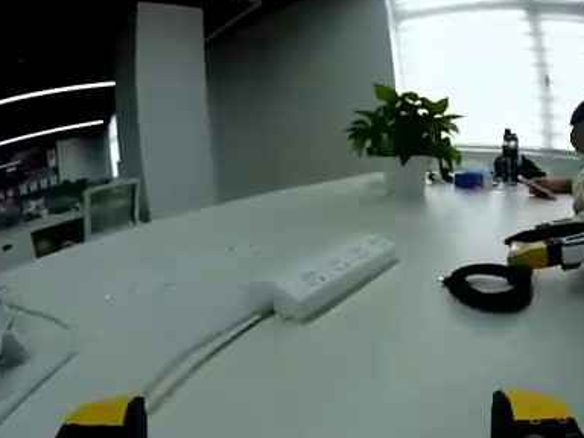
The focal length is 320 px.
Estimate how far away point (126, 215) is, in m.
1.887
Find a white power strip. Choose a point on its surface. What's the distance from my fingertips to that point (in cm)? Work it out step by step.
Where the fingertips would meet: at (305, 372), depth ≈ 12.4 cm
White power strip: at (332, 277), depth ≈ 33.4 cm
Ahead = object depth − fingertip depth = 33.4 − 12.4 = 21.0 cm
Right of the fingertips ≈ 2.4 cm
Down from the fingertips ≈ -2.1 cm
Straight-line distance = √(ahead² + right² + down²) = √(21.0² + 2.4² + (-2.1)²) = 21.2 cm
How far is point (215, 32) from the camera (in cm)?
312.1
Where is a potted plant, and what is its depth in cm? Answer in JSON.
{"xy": [405, 137], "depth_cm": 87.2}
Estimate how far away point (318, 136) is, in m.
2.797
